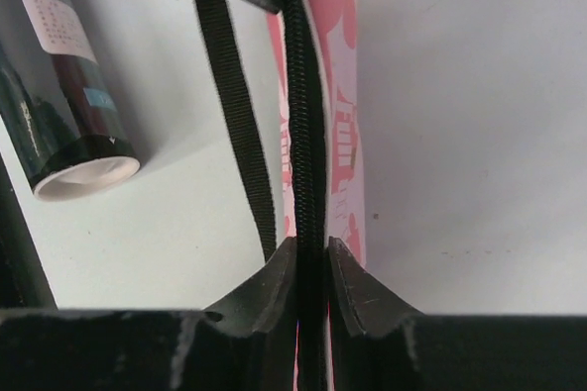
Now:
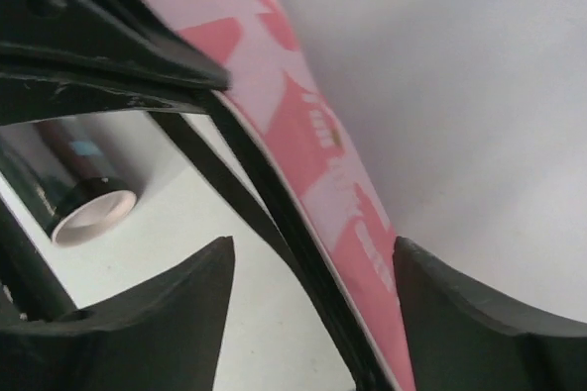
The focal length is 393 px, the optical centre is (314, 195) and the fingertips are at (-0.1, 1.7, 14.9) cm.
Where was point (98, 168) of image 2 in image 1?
[108, 125]
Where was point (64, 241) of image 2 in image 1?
[47, 194]
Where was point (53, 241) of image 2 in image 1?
[34, 192]
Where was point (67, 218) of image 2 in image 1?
[59, 173]
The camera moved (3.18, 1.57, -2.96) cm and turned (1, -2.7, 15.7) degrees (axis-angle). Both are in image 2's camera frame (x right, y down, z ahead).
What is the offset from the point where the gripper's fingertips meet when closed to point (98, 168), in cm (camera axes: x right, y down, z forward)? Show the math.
In image 1: (108, 125)
Lens distortion: small
With the camera's turn undone = (108, 125) rotated by (-1, 2.7, -15.7) degrees = (121, 188)
Disparity in x = 121 - 98 = 23 px
Pixels from centre = 121 - 314 = -193 px
Depth = (focal length × move right - pixels from centre × move ahead) / disparity = (393 × 3.18 - (-193) × (-2.96)) / 23 = (1249.74 - 571.28) / 23 = 678.46 / 23 = 29.5 cm
Right of the camera = (x - centre x) × depth / focal length = (98 - 314) × 29.5 / 393 = -16.2 cm
Down from the camera = (y - centre y) × depth / focal length = (168 - 195) × 29.5 / 393 = -2.0 cm
From the fingertips = (right, down, depth) - fingertips = (-16.2, -2.0, 29.5) - (-0.1, 1.7, 14.9) = (-16.1, -3.7, 14.6) cm
Between the fingers? no
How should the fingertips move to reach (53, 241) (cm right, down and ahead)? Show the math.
In image 1: (34, 192)
Lens distortion: small
With the camera's turn undone = (34, 192) rotated by (-1, 2.7, -15.7) degrees = (71, 270)
Disparity in y = 270 - 241 = 29 px
Pixels from centre = 270 - 195 = 75 px
Depth = (focal length × move down - pixels from centre × move ahead) / disparity = (393 × 1.57 - 75 × (-2.96)) / 29 = (617.01 - (-222)) / 29 = 839.01 / 29 = 28.9 cm
Right of the camera ≈ -19.5 cm
Down from the camera ≈ 3.5 cm
From the fingertips = (right, down, depth) - fingertips = (-19.5, 3.5, 28.9) - (-0.1, 1.7, 14.9) = (-19.4, 1.8, 14.0) cm
Between the fingers? no
